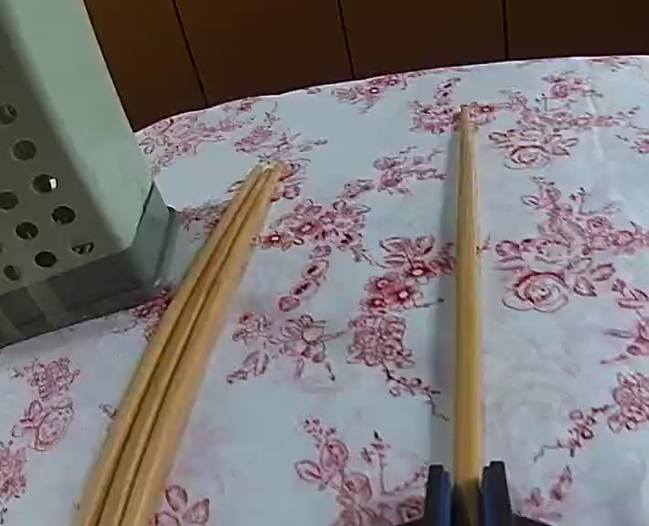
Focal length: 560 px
| depth reading for the point at x=181, y=426 | 16.0 centimeters |
| measured depth of the point at x=145, y=53 | 130.8 centimeters |
| further back: the point at x=73, y=83 or the point at x=467, y=455 | the point at x=73, y=83 |
| the point at x=17, y=514 depth estimate | 15.2 centimeters |
